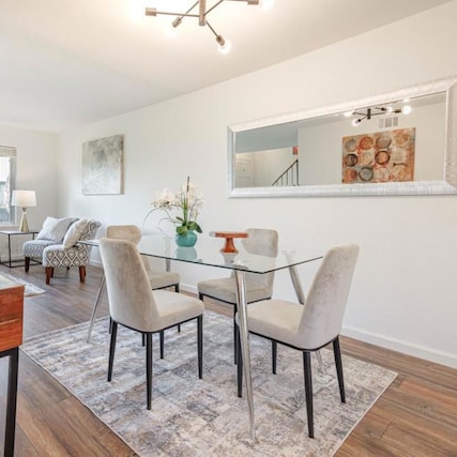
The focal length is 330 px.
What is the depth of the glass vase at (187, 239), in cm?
242.6
